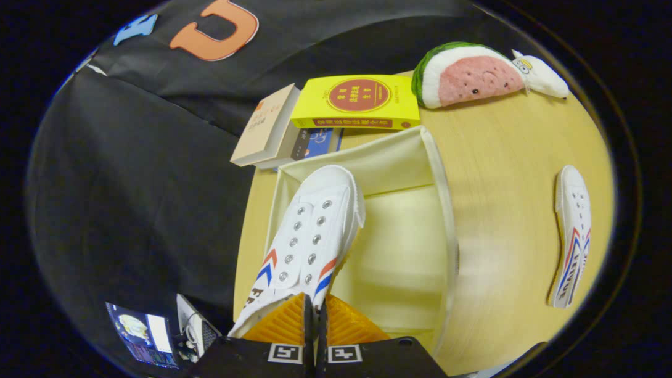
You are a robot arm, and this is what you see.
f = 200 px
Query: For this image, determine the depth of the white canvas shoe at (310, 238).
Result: 5.8 in
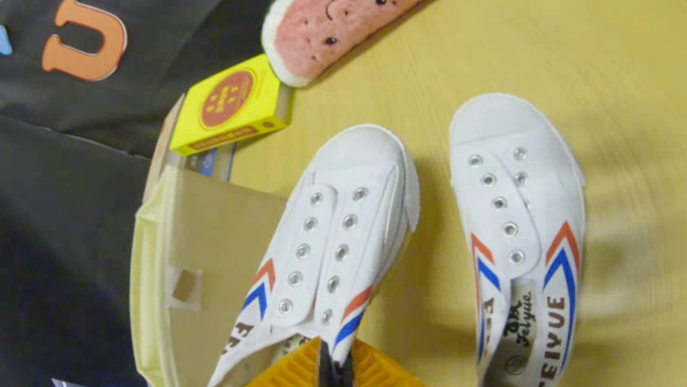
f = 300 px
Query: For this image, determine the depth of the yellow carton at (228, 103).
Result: 17.9 in
